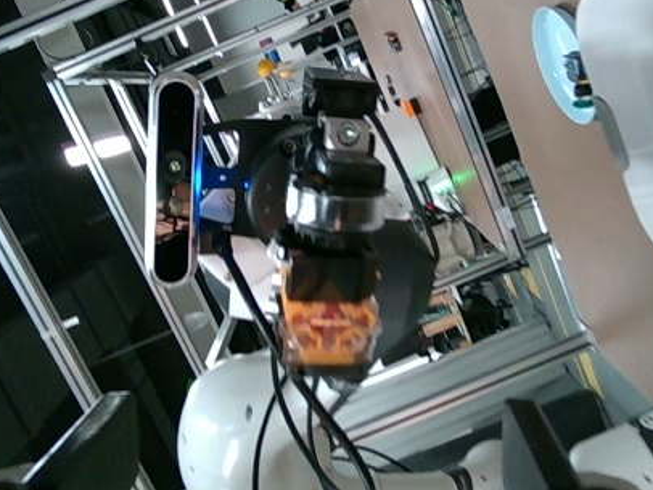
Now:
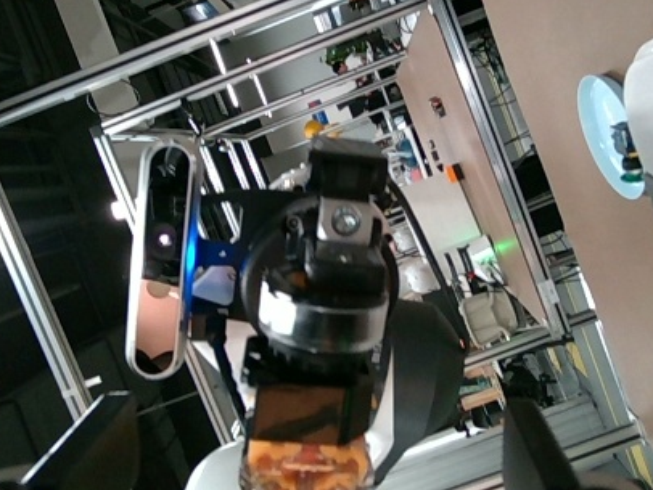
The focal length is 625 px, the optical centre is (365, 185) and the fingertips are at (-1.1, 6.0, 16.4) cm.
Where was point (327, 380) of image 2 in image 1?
[344, 253]
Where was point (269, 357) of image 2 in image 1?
[296, 241]
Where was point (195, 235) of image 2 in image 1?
[201, 161]
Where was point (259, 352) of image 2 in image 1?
[288, 238]
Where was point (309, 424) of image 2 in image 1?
[331, 288]
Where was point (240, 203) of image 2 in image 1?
[237, 131]
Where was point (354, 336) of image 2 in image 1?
[363, 219]
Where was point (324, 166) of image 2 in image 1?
[325, 91]
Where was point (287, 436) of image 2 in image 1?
[314, 297]
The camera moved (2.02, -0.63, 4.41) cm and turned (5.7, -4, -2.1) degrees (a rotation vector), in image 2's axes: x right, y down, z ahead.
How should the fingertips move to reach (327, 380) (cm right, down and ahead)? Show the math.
Same point in image 1: (344, 253)
Lens distortion: small
Corrected for the turn = (344, 253) rotated by (-5.7, 4, 2.1) degrees = (384, 317)
Shift in y = 317 - 380 = -63 px
Pixels from centre = 317 - 185 = 132 px
Depth = (focal length * move down - pixels from centre * move ahead) / shift = (625 * (-0.63) - 132 * 4.41) / (-63) = (-393.75 - 582.12) / (-63) = -975.87 / (-63) = 15.5 cm
Right of the camera = (x - centre x) * depth / focal length = (327 - 365) * 15.5 / 625 = -0.9 cm
Down from the camera = (y - centre y) * depth / focal length = (380 - 185) * 15.5 / 625 = 4.8 cm
From the fingertips = (right, down, depth) - fingertips = (-0.9, 4.8, 15.5) - (-1.1, 6.0, 16.4) = (0.2, -1.2, -0.9) cm
Between the fingers? maybe
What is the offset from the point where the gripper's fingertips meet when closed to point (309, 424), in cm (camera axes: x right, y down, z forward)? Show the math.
Same point in image 1: (331, 288)
Lens distortion: small
Corrected for the turn = (331, 288) rotated by (-5.7, 4, 2.1) degrees = (369, 352)
Shift in y = 352 - 424 = -72 px
Pixels from centre = 352 - 185 = 167 px
Depth = (focal length * move down - pixels from centre * move ahead) / shift = (625 * (-0.63) - 167 * 4.41) / (-72) = (-393.75 - 736.47) / (-72) = -1130.22 / (-72) = 15.7 cm
Right of the camera = (x - centre x) * depth / focal length = (309 - 365) * 15.7 / 625 = -1.4 cm
Down from the camera = (y - centre y) * depth / focal length = (424 - 185) * 15.7 / 625 = 6.0 cm
From the fingertips = (right, down, depth) - fingertips = (-1.4, 6.0, 15.7) - (-1.1, 6.0, 16.4) = (-0.3, 0.0, -0.7) cm
Between the fingers? yes
